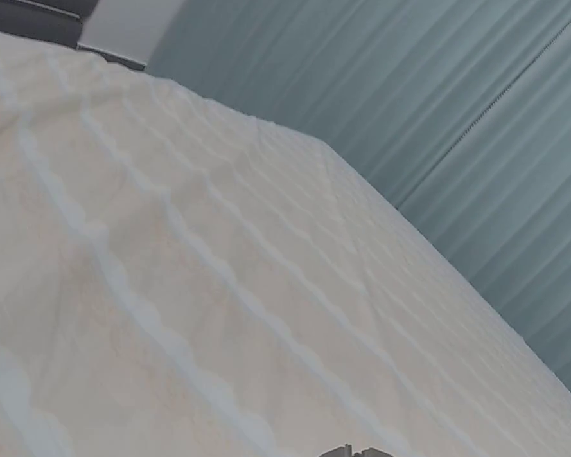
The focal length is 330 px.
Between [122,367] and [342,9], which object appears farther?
[342,9]

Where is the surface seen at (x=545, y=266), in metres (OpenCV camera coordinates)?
(1.024, 0.118, 1.069)

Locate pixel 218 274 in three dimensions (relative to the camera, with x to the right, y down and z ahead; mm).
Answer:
(-47, 31, 233)

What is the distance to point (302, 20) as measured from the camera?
4.922 feet

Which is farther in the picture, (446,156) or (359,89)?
(359,89)

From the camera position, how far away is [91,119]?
0.293 m

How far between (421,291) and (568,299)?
3.535 ft

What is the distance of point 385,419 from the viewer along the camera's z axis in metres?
0.204

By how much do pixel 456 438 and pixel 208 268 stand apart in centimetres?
25.2

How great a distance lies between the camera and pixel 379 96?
1.359m

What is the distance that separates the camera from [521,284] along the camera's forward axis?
111.3cm

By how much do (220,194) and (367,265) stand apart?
21.0cm

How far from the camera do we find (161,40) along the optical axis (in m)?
1.915

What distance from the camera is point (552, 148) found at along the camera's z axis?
3.403 feet

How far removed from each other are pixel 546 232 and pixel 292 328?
1309 millimetres

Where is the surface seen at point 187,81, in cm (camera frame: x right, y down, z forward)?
(-57.1, -83.7, 187.2)

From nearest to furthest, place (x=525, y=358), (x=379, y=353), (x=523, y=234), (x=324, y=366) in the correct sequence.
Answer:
(x=324, y=366)
(x=379, y=353)
(x=525, y=358)
(x=523, y=234)

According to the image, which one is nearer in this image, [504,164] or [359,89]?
[504,164]

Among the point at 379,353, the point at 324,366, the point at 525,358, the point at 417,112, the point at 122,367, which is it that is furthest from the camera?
the point at 417,112

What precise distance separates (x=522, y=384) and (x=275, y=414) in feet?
1.795

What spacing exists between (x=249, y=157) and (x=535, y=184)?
1.171 metres

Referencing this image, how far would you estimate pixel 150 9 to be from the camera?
1730mm

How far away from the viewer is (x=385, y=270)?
458mm
